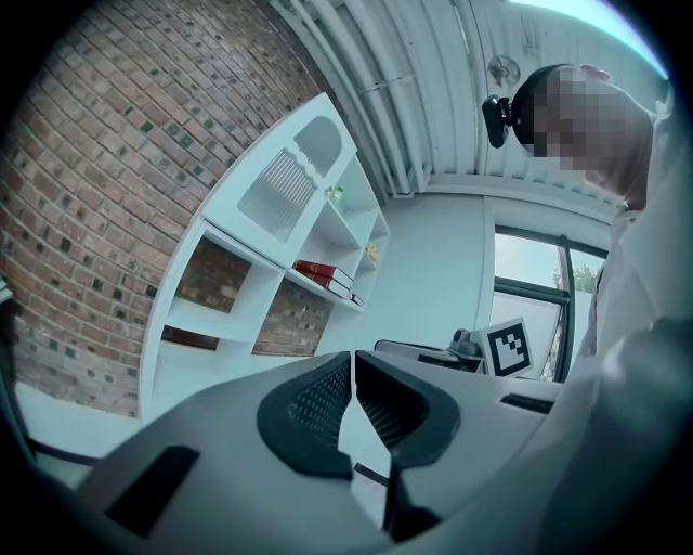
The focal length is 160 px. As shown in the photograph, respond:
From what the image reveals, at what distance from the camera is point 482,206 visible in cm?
127.0

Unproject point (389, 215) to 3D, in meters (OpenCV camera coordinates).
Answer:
(0.451, -0.636, 1.686)

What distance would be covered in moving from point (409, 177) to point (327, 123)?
1.25m

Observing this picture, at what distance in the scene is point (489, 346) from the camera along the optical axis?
136 mm

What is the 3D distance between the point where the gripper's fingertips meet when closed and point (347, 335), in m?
1.02

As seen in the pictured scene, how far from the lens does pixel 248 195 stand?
0.36 meters

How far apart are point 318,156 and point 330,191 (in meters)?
0.14

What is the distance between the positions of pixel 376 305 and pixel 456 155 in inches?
65.43

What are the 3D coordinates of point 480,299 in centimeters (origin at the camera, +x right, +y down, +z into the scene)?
(97.9, 19.0, 101.0)

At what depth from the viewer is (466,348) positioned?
0.17 metres

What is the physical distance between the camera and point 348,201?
102.3 centimetres

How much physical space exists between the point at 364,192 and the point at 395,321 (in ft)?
3.08

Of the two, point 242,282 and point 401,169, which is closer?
point 242,282

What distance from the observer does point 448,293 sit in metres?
1.13

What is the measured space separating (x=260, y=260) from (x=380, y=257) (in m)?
0.89

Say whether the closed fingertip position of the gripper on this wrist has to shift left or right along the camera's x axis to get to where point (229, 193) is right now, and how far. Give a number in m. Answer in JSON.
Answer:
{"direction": "left", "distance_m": 0.289}

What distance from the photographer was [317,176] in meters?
0.53

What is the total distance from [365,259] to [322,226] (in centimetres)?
34.6

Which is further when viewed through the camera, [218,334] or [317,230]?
[317,230]

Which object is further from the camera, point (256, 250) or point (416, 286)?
point (416, 286)

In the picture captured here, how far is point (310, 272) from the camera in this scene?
76.2 cm

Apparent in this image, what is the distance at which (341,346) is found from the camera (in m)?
1.05

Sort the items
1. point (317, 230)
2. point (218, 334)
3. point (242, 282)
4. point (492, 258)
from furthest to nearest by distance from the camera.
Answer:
point (492, 258)
point (317, 230)
point (242, 282)
point (218, 334)

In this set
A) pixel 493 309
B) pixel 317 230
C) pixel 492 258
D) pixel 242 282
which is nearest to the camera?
pixel 242 282

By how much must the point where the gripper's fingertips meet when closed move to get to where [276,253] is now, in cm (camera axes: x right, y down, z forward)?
(-22.1, -11.6, 35.8)

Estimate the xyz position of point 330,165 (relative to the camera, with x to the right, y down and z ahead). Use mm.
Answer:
(-66, -429, 577)

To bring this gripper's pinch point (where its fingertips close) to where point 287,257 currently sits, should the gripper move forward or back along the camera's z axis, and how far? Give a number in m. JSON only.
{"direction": "forward", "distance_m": 0.390}
